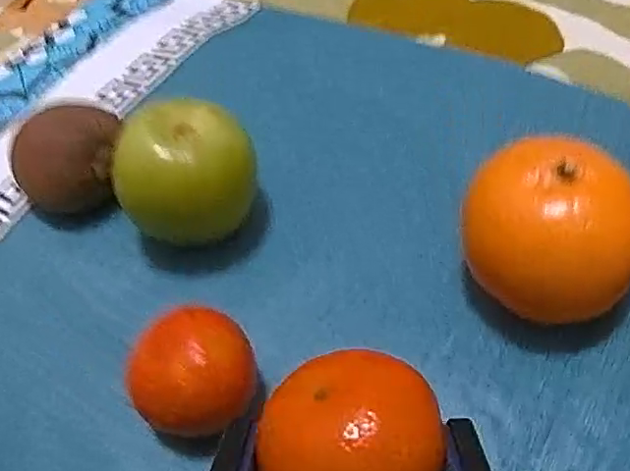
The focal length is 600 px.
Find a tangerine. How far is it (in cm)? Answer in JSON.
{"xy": [349, 440], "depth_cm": 9.9}
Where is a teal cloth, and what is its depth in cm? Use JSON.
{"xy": [383, 127], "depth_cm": 25.4}
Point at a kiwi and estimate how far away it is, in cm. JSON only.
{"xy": [59, 159], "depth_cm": 21.5}
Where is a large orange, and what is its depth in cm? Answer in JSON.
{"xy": [555, 230], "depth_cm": 16.0}
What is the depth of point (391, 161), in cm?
24.1
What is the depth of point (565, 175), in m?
0.16
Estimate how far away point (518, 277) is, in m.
0.17
